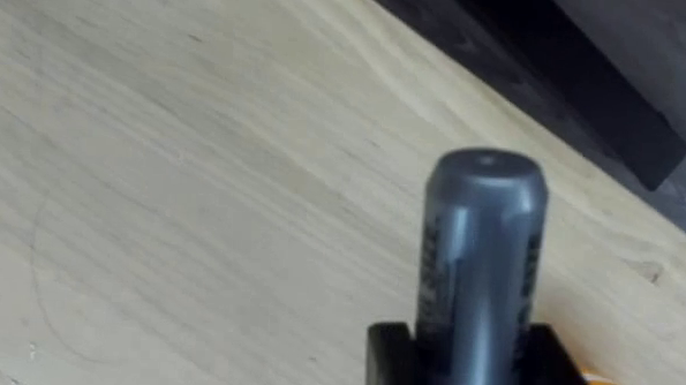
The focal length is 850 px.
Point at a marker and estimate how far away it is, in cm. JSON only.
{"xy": [483, 189], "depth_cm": 14.7}
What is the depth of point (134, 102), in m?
0.31
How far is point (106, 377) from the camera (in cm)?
32.5
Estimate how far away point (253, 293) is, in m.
0.33
